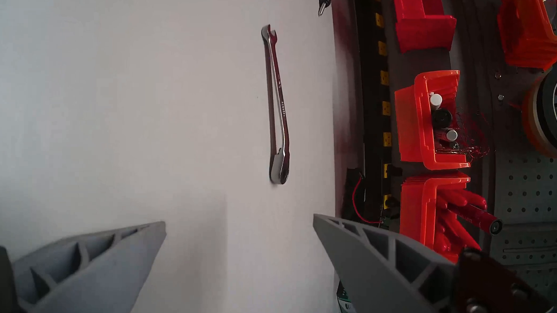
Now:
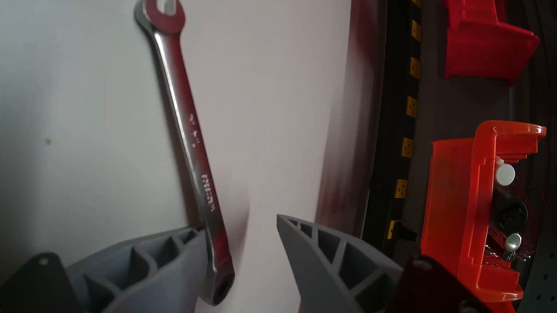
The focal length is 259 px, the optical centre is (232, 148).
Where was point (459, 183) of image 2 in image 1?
[411, 110]
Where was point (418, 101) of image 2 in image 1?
[389, 72]
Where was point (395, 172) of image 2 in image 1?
[380, 127]
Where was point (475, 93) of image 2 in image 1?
[424, 60]
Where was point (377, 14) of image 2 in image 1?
[349, 15]
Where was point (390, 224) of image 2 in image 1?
[384, 167]
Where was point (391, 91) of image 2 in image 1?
[367, 69]
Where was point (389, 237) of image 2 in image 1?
[385, 176]
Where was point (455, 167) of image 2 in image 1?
[408, 102]
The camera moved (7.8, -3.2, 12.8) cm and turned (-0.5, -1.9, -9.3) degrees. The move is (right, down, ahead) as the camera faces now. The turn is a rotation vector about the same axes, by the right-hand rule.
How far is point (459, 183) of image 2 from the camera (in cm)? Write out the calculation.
Match in image 1: (411, 110)
Lens distortion: too large to triangulate
Depth ≈ 13.9 cm
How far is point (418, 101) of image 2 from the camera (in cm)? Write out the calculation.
Match in image 1: (389, 72)
Lens distortion: too large to triangulate
Depth ≈ 39.4 cm
